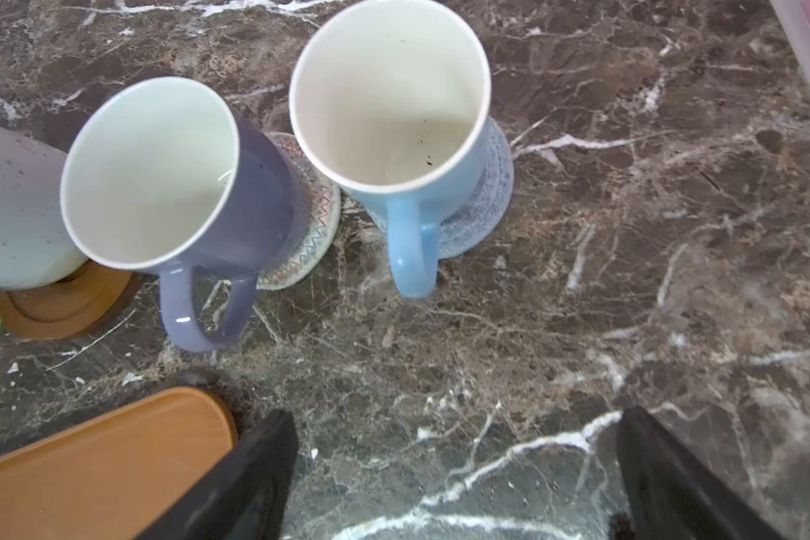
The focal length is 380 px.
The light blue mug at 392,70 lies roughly 0.16 m from the fingertips.
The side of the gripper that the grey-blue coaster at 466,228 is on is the right.
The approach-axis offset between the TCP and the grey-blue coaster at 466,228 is 0.15 m.
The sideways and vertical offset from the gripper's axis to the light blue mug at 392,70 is 0.03 m left and 0.06 m up.
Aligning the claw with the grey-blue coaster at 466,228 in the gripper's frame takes 0.01 m right and 0.03 m down.
